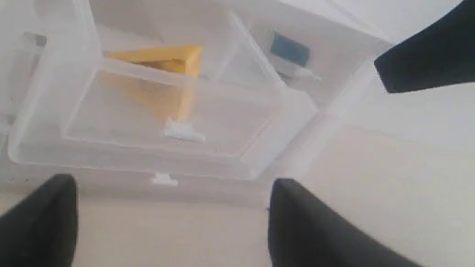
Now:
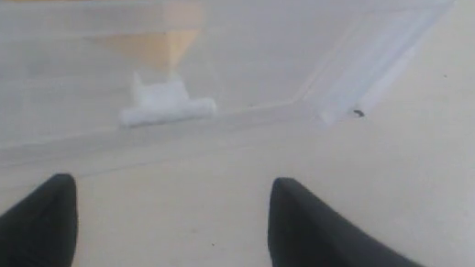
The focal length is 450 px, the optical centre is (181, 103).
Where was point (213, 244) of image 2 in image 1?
out of view
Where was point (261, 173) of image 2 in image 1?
[200, 237]
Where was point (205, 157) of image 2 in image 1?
[161, 219]
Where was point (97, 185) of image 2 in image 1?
[83, 223]
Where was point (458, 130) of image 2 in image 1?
hidden
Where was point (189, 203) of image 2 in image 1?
[148, 246]
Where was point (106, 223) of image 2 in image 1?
[89, 249]
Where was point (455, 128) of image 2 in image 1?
hidden
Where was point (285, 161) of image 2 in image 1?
[217, 232]
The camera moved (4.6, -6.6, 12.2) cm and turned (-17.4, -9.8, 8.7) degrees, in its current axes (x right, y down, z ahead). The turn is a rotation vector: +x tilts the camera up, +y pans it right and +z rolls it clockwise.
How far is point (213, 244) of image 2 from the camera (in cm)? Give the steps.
In image 1: out of view, so can't triangulate
Depth by eye ≈ 27.7 cm
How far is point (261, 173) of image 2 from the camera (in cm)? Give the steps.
In image 1: (200, 237)
Lens distortion: small
Without the rotation = (200, 237) rotated by (17.4, 9.8, -8.7) degrees = (286, 88)
Shift in y = 88 - 173 = -85 px
Pixels from centre = 88 - 103 = -15 px
Depth = (focal length * move down - pixels from centre * move ahead) / shift = (450 * (-6.6) - (-15) * 12.2) / (-85) = (-2970 - (-183)) / (-85) = -2787 / (-85) = 32.8 cm
